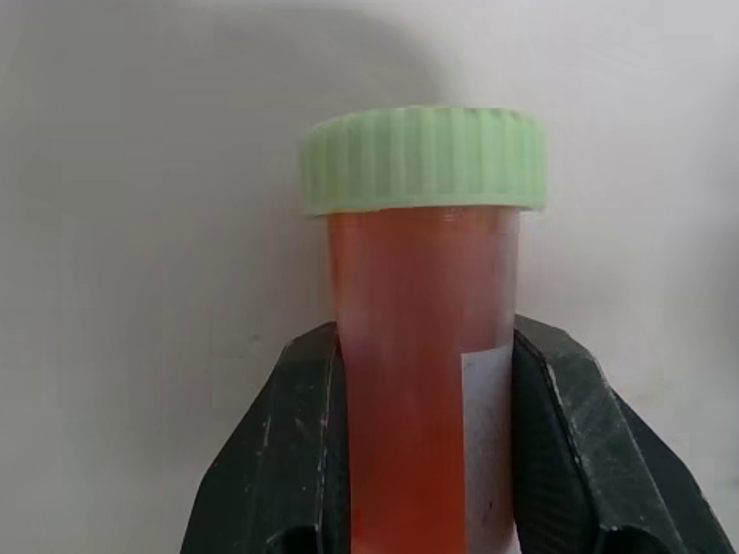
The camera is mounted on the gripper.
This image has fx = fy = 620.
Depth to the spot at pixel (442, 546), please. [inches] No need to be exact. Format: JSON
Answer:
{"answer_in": 3}
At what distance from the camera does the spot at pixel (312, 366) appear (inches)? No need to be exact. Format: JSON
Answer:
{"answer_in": 3}
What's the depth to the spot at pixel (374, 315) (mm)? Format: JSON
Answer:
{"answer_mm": 79}
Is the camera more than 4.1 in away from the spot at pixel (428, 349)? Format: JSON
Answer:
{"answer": false}
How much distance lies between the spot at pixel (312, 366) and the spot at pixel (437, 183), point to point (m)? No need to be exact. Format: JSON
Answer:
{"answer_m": 0.03}
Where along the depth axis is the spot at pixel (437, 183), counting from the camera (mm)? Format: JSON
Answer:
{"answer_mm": 72}
